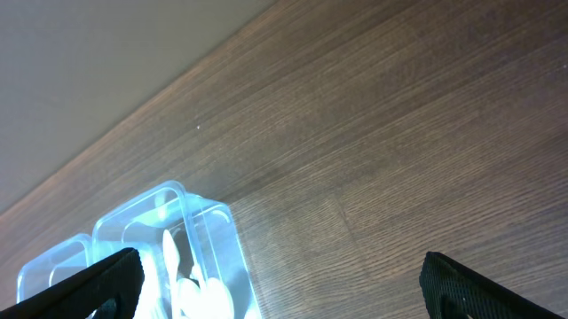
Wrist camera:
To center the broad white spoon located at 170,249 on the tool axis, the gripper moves 0.148 meters left and 0.197 meters down.
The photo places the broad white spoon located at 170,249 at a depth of 0.380 meters.
